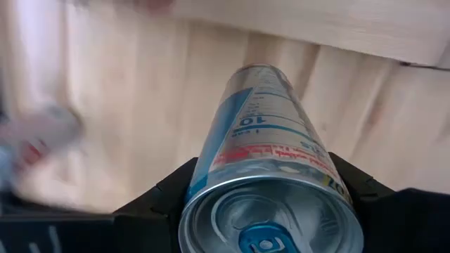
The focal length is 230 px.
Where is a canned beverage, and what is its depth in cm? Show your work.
Location: (38, 133)
Endpoints: (14, 119), (42, 157)
Apparent size = √((42 − 14)² + (157 − 119)²) = 47 px
Actual size ≈ 4.9 cm
Distance = focal length × actual size / apparent size = 230 × 4.9 / 47 = 24.0 cm
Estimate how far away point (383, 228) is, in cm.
4.7
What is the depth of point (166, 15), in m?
0.27
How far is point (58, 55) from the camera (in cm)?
28.9
